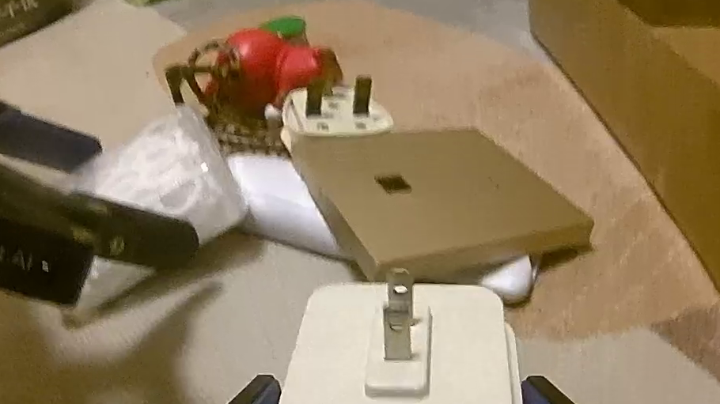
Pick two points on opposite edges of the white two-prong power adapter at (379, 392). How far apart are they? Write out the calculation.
Physical size ≈ 5.0 cm
Endpoints: (282, 388), (521, 400)
Size in pixels = √((521 − 282)² + (400 − 388)²) = 239 px
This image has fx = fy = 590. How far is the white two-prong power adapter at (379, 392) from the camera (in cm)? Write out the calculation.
Depth = focal length × physical size ÷ size in pixels = 590 × 5.0 ÷ 239 = 12.3 cm
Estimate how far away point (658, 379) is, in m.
0.174
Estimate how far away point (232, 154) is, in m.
0.278
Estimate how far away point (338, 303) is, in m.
0.141
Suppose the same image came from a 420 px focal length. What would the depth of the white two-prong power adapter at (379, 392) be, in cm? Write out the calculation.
Depth = focal length × physical size ÷ size in pixels = 420 × 5.0 ÷ 239 = 8.8 cm
